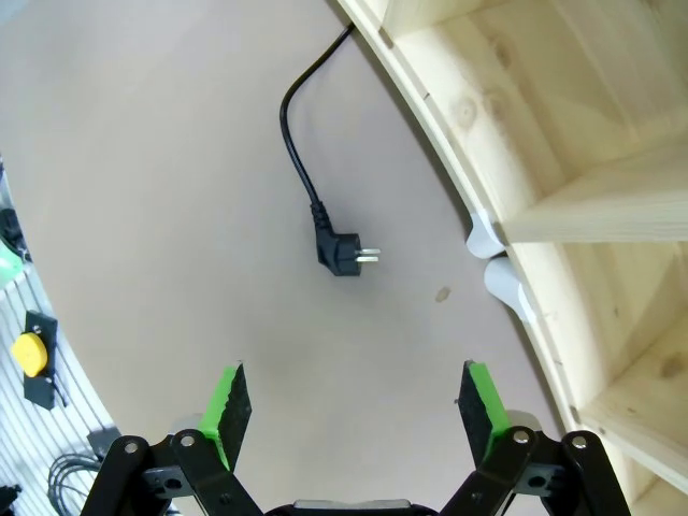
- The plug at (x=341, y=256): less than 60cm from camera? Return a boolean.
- True
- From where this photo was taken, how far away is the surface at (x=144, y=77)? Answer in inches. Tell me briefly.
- The camera is separated from the surface at (x=144, y=77) by 12.8in.
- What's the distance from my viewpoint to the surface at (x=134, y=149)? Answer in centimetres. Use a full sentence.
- The estimated depth of the surface at (x=134, y=149) from the camera is 32.7cm.
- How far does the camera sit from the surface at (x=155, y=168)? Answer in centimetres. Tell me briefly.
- The surface at (x=155, y=168) is at a depth of 32.9cm.
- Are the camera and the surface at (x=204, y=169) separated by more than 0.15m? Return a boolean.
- True
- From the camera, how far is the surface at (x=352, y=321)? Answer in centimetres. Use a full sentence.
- From where the picture was taken, the surface at (x=352, y=321) is about 34.5cm away.
